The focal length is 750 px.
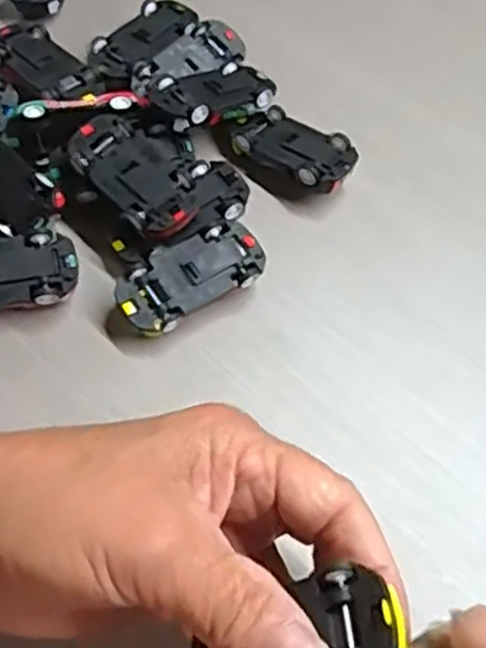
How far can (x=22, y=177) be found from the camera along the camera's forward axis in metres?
0.324

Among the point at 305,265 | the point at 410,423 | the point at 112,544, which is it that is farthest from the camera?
the point at 305,265

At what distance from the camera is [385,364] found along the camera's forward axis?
32.4cm

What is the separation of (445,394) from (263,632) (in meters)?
0.153

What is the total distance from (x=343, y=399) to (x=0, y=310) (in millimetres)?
146

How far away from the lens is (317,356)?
1.061 ft

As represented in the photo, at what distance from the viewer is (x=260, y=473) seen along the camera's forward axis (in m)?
0.217

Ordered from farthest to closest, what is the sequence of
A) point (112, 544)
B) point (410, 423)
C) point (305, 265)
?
point (305, 265)
point (410, 423)
point (112, 544)

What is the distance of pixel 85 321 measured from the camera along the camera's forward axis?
1.049ft

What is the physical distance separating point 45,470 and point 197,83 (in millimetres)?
220

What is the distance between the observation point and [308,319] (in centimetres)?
33.1

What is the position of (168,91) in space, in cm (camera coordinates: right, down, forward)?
(-3.5, -10.9, 34.8)

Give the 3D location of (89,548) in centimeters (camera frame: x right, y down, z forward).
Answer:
(-3.7, 5.5, 19.0)

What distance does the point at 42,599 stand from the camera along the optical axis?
202 millimetres

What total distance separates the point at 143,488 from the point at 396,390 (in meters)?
0.150

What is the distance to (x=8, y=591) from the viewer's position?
206 mm

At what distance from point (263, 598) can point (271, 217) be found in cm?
19.3

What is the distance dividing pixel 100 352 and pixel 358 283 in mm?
119

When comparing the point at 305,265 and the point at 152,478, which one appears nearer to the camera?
the point at 152,478

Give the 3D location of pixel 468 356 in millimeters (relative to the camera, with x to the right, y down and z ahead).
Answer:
(98, 14, 326)

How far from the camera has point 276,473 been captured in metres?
0.218

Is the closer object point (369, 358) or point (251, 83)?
point (369, 358)
